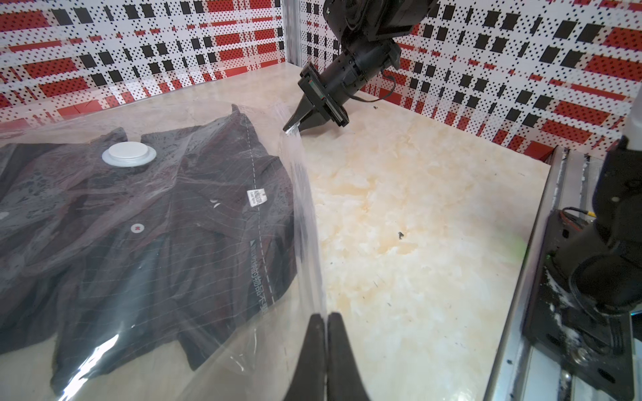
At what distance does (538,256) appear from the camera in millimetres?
264

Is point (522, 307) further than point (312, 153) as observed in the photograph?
No

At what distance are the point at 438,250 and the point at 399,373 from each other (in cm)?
13.3

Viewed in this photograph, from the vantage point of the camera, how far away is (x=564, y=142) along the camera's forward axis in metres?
0.424

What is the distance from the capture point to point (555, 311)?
8.47 inches

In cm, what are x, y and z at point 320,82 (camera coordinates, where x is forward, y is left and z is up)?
(34.0, 0.4, 16.4)

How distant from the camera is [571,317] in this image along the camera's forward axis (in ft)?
0.682

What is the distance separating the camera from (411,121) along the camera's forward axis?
0.470 metres

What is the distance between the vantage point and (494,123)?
1.585ft

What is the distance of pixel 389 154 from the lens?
38.9cm

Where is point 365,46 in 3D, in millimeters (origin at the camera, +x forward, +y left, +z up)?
(319, -61, 202)

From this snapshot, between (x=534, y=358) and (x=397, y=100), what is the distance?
0.553 meters

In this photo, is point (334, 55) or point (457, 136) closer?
point (457, 136)

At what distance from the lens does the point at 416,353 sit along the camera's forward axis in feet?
0.638

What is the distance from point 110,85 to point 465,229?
2.420 feet

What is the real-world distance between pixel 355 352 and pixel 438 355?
0.237 feet

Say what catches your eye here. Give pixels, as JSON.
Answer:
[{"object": "folded dark shirt", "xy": [146, 226]}]
